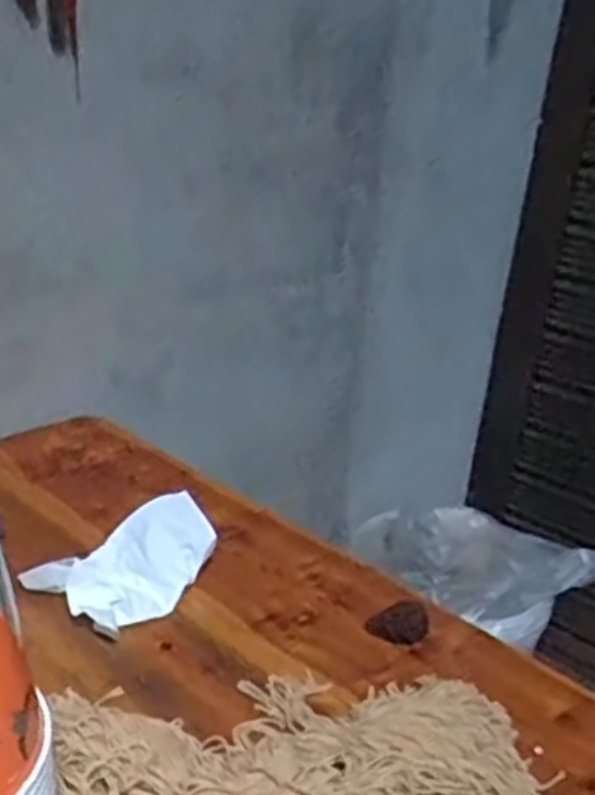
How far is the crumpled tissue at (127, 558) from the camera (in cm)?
75.8
